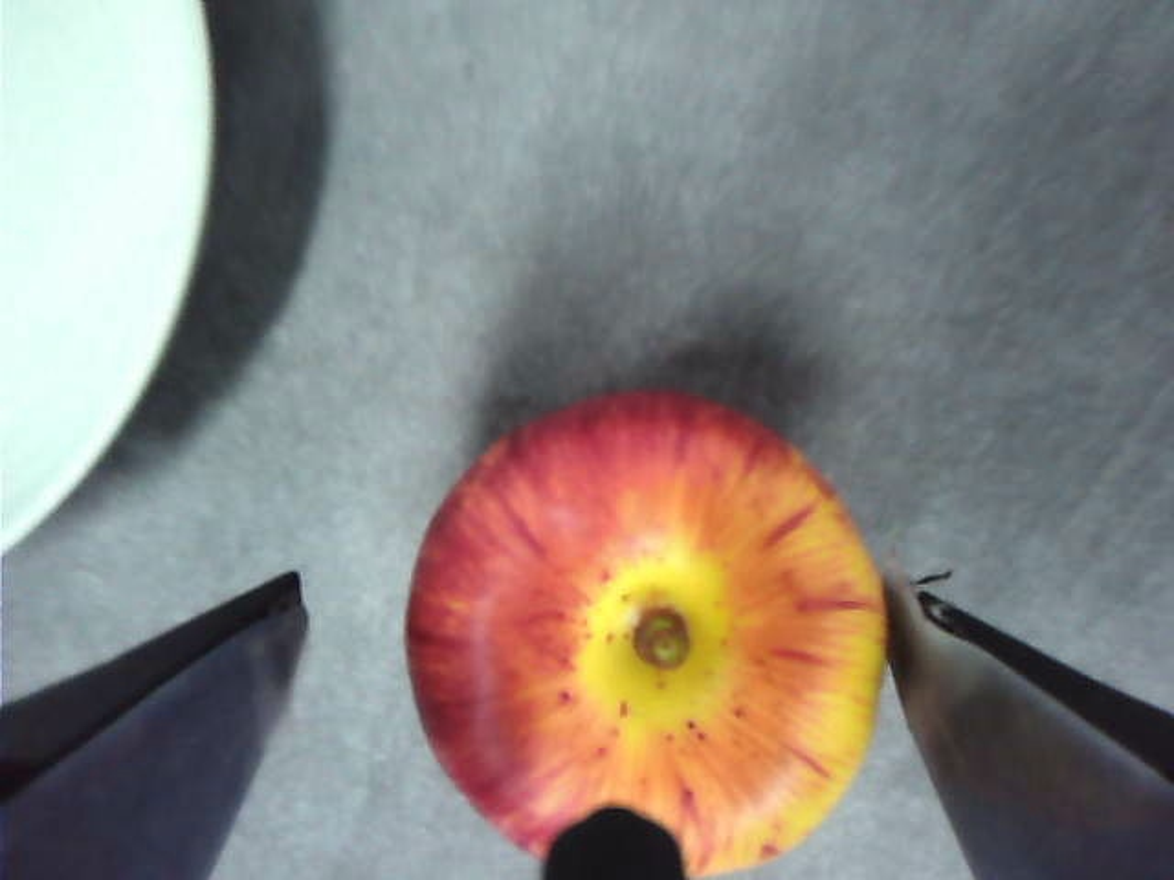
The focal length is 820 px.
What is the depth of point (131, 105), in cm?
16.3
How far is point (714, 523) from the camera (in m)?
0.107
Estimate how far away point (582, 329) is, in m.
0.169
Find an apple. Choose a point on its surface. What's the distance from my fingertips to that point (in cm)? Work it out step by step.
Where the fingertips would meet: pixel (600, 597), depth: about 13.4 cm
Apple: pixel (652, 631), depth: about 10.7 cm
Forward = object depth - fingertip depth = 10.7 - 13.4 = -2.7 cm
Right of the fingertips: about 0.7 cm
Down from the fingertips: about -0.1 cm
Total distance = sqrt(forward^2 + right^2 + down^2) = sqrt((-2.7)^2 + 0.7^2 + (-0.1)^2) = 2.8 cm
